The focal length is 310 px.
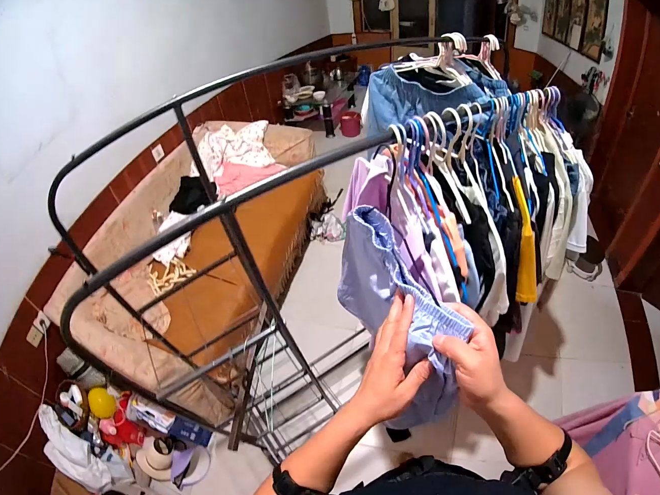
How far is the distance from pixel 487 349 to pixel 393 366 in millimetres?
108

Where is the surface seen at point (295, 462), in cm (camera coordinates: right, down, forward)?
(-5.0, 26.4, 31.6)

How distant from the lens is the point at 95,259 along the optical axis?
4.059 ft

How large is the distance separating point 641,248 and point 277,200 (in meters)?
2.213

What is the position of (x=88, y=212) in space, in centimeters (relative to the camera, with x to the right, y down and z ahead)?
(-145.4, -24.7, 142.8)

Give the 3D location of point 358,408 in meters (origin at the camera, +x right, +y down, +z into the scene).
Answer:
(0.030, 0.185, 0.322)

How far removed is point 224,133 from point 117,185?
0.891 metres

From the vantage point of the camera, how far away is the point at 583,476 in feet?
0.663

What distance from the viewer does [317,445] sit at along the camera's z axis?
0.316m

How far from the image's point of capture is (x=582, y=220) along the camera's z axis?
0.640m

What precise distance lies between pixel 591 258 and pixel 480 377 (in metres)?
2.297

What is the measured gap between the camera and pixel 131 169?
1.666 metres

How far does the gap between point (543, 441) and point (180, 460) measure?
1.648m

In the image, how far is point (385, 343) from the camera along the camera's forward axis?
13.71 inches

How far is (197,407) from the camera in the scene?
108.9 cm

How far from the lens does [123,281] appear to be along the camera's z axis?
4.841 feet

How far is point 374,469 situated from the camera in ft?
3.609
